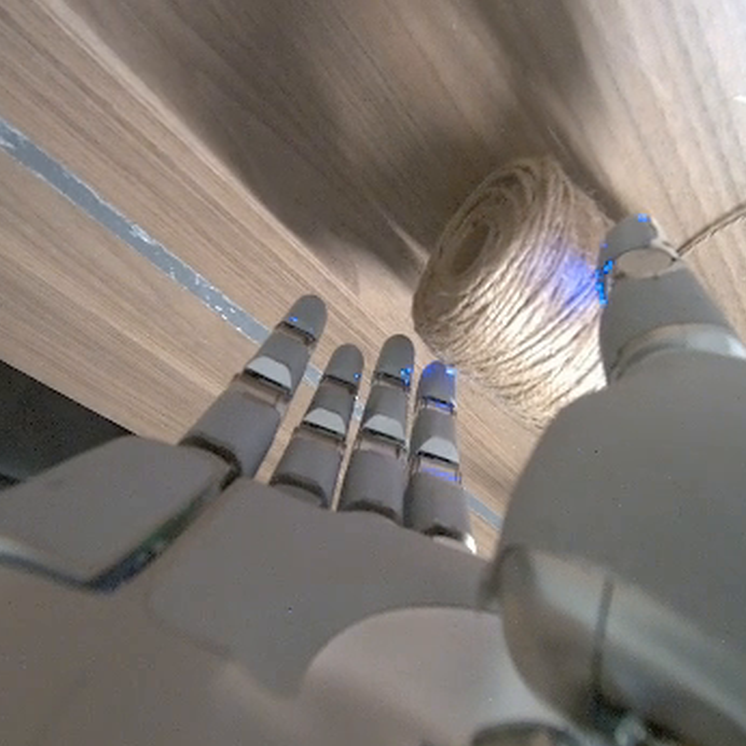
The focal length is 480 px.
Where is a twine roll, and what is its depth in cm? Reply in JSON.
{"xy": [505, 307], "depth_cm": 13.6}
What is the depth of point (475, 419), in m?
0.310
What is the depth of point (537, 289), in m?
0.134
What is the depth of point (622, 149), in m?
0.157
